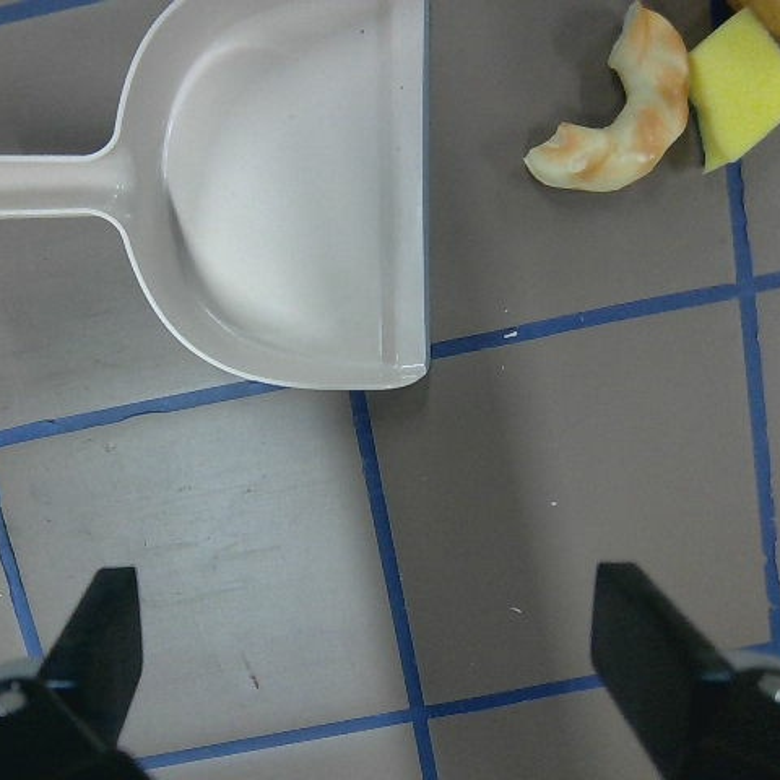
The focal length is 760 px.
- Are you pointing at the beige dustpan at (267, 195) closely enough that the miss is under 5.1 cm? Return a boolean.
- False
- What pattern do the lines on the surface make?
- a grid
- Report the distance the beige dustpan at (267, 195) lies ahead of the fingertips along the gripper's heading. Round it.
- 31 cm.
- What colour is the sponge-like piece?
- yellow
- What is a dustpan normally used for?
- collecting swept-up dirt
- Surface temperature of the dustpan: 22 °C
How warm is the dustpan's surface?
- 22 °C
